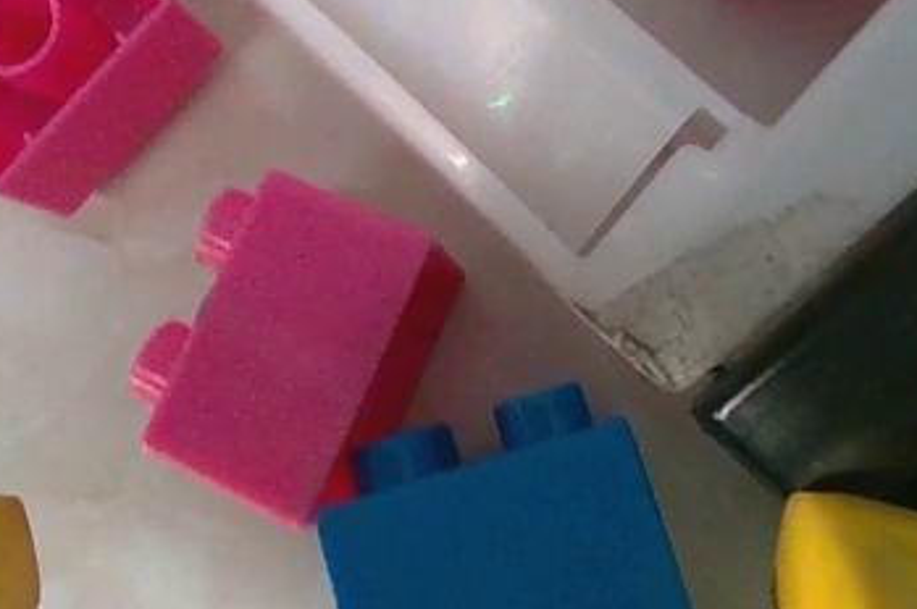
Operator: In the image, does the pink lego located at (298, 345) appear up or down from the blue lego located at (521, 607)?
Robot: up
Operator: Moving left or right — which one takes the gripper toward the blue lego located at (521, 607)?
Robot: right
Operator: State whether the pink lego located at (298, 345) appears to the left or right of the gripper in the photo.
Robot: left
